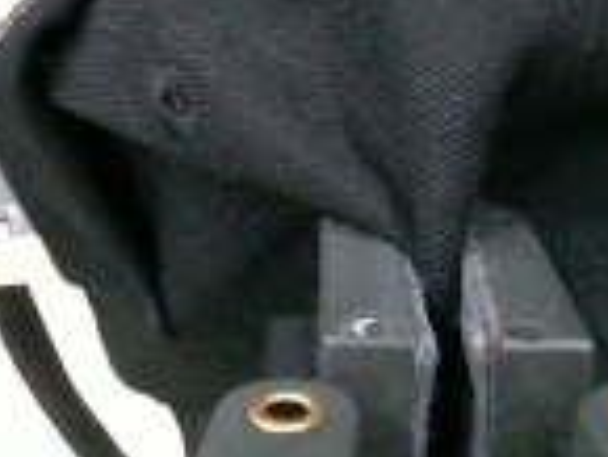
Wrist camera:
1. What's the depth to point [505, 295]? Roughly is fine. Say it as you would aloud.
Eighty-four millimetres.
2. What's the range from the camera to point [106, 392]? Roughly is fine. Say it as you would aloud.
Four hundred sixty-five millimetres.
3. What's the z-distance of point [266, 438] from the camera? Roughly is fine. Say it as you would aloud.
Sixty-eight millimetres.
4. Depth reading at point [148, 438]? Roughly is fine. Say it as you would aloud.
Four hundred forty-nine millimetres.
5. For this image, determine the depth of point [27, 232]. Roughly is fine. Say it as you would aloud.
Five hundred thirty-three millimetres.
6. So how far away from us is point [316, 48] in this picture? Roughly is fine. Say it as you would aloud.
Ninety-four millimetres.
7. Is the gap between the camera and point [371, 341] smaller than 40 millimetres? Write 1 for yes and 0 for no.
0
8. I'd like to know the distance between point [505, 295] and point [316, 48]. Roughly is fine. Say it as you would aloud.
Thirty-two millimetres.
